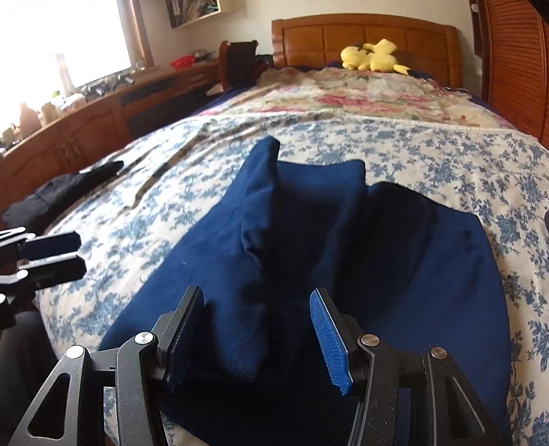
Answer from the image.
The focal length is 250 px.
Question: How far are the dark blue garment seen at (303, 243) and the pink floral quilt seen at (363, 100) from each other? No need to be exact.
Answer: ~96 cm

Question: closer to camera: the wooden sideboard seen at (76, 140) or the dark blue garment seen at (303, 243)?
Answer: The dark blue garment

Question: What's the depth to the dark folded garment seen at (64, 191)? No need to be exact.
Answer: ~43 cm

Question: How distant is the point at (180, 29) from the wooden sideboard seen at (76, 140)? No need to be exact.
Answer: ~160 cm

